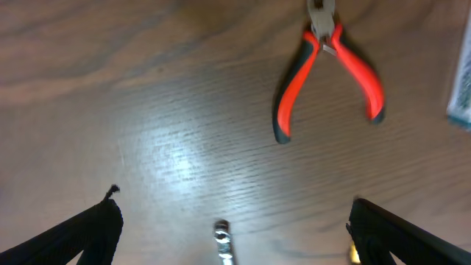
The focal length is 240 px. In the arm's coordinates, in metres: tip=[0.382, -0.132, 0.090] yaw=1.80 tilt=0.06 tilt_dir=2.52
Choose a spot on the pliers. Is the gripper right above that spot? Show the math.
Pliers: at (324, 34)
Spot straight below the gripper: (228, 126)
Gap right in the picture ≈ 0.062 m
Gap up in the picture ≈ 0.069 m
Picture right, in the arm's axes = (cos(yaw), sin(yaw)) = (cos(1.80), sin(1.80)) = (-0.227, 0.974)
Picture up, in the arm's axes = (-sin(yaw), cos(yaw)) = (-0.974, -0.227)
Move = gap right * picture right + gap up * picture up = 0.062 * (-0.227, 0.974) + 0.069 * (-0.974, -0.227) = (-0.081, 0.045) m
Goal = tip + move = (0.382, -0.132) + (-0.081, 0.045) = (0.301, -0.087) m
Length of the move = sqrt((-0.081)^2 + 0.045^2) = 0.093 m
Lined up (within 0.02 m)? 0.093 >= 0.02, so no
